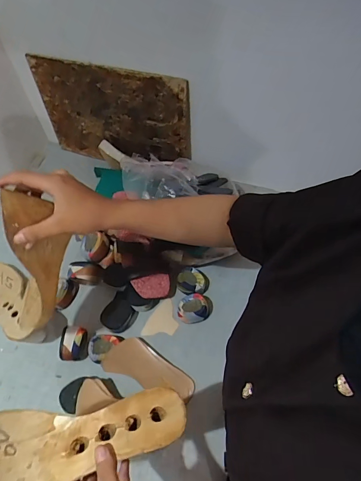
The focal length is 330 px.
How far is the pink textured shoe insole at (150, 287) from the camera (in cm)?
66.1
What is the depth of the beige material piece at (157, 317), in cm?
66.3
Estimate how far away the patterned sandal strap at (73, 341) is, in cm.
62.2
